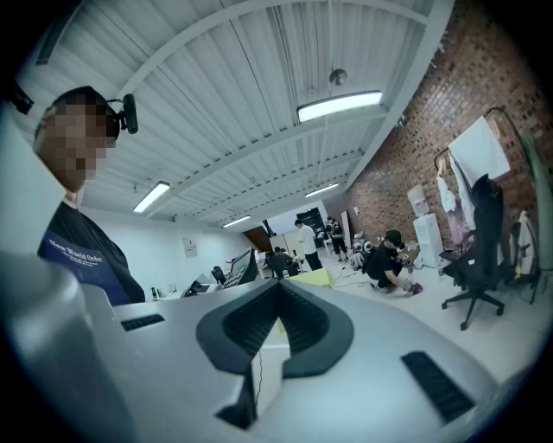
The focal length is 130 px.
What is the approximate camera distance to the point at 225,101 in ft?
3.98

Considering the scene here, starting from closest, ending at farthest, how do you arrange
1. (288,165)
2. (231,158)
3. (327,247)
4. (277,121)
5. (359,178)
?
1. (277,121)
2. (231,158)
3. (288,165)
4. (359,178)
5. (327,247)

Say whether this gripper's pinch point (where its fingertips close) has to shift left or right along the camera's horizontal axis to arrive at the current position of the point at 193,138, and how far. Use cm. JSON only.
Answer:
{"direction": "left", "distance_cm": 124.6}

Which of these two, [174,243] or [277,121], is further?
[174,243]

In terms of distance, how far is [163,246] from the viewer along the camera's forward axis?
2792mm

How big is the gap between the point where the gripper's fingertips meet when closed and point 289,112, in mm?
2251

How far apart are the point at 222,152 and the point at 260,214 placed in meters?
3.34

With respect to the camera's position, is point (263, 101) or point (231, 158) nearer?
point (263, 101)

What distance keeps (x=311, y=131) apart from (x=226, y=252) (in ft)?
16.88

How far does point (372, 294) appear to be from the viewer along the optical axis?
1.66m

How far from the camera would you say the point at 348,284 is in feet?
7.82

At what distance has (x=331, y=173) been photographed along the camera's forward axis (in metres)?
4.14

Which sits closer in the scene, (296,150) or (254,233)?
(296,150)

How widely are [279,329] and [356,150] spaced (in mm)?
4216

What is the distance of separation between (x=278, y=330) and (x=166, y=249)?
3.45m

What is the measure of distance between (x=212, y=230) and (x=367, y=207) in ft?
18.67

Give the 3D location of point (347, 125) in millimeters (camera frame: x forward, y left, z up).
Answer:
(2116, -1400, 1880)

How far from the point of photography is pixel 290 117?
1716 mm

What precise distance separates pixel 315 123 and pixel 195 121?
5.906 feet

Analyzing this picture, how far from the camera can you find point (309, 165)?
330.4 cm

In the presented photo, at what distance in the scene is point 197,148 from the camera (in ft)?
5.71

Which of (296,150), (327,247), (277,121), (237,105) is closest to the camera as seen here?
(237,105)

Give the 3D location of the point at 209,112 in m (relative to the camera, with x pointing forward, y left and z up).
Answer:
(1.270, 0.874, 1.365)

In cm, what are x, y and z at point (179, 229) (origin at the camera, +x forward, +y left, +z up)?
(343.8, 303.0, -32.1)

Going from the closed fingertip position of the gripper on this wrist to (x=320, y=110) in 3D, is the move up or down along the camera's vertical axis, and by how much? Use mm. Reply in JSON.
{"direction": "up", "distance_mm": 1334}

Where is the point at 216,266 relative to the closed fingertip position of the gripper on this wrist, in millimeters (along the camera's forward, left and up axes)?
(4250, 2246, -1655)

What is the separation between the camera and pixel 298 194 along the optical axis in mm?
4971
